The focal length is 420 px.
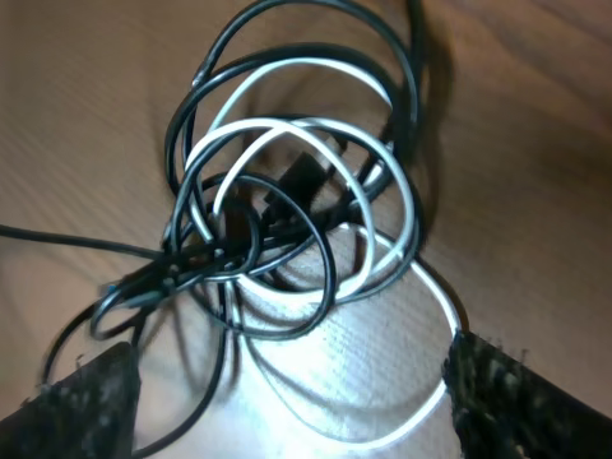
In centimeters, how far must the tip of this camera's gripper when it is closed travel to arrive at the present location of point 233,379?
12.0

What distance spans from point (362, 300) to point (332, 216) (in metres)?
0.039

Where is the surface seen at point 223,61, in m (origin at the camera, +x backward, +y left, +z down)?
(-0.196, 0.040, -0.081)

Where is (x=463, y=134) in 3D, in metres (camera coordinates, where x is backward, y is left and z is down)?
(-0.164, -0.061, -0.037)

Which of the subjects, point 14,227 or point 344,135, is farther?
point 14,227

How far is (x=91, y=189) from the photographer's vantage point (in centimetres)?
22.8

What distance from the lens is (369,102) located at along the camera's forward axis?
17.5cm

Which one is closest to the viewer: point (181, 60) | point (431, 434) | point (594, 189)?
point (594, 189)

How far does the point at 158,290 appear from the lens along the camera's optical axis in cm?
16.9

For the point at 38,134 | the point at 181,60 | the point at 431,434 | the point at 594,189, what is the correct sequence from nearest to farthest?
the point at 594,189, the point at 431,434, the point at 181,60, the point at 38,134

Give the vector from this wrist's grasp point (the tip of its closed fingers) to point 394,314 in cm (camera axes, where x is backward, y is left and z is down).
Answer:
(-8.1, -4.3, 0.1)

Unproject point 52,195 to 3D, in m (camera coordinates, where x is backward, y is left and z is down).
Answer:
(-0.239, 0.152, -0.020)

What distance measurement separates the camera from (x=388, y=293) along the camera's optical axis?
0.177 metres

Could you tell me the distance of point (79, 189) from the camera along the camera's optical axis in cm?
23.1

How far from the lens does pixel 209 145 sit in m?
0.163

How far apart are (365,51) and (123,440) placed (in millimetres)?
162

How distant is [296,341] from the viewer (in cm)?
19.2

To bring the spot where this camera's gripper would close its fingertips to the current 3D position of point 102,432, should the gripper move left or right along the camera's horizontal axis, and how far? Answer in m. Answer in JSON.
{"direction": "left", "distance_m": 0.034}

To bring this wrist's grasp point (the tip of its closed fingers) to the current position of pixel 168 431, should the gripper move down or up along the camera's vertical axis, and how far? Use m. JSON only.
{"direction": "down", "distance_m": 0.075}

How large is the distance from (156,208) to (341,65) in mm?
119

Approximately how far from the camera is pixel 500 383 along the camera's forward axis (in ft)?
0.245

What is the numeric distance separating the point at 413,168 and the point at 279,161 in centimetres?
5.9

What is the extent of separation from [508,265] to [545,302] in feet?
0.060

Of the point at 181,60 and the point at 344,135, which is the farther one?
the point at 181,60

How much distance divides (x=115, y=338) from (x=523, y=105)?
22.8cm

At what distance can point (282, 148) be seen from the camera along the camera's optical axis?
0.188m

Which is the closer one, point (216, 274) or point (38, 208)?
point (216, 274)
